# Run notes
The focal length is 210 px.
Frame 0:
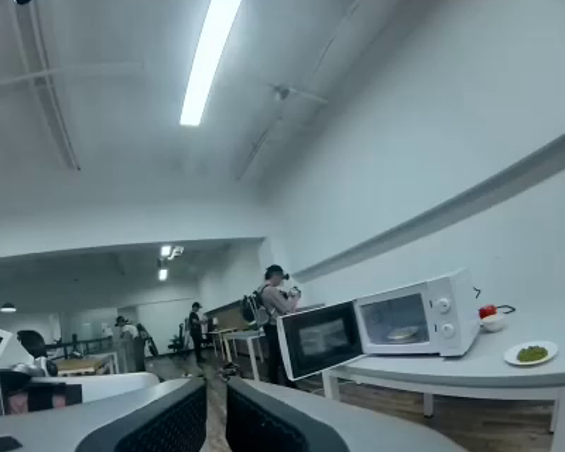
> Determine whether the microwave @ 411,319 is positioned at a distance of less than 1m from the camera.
Yep
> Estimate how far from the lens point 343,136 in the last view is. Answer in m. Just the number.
2.32
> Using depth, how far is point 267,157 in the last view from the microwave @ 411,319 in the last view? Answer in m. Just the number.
2.86
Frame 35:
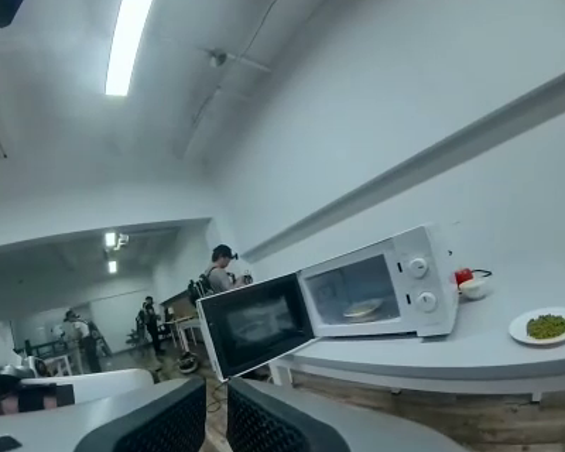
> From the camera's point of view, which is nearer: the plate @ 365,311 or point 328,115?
plate @ 365,311
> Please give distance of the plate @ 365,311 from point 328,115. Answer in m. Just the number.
1.71
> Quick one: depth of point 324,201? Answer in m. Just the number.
1.96
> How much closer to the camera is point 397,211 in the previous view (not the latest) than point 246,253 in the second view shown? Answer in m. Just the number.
0.82
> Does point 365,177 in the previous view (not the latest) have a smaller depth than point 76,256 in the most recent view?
Yep
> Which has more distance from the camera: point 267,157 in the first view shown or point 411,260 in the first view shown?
point 267,157 in the first view shown
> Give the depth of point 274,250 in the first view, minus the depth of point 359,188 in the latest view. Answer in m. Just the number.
1.39
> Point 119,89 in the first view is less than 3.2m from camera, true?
Yep
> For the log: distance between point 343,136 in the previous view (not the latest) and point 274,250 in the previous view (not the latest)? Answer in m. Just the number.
1.71
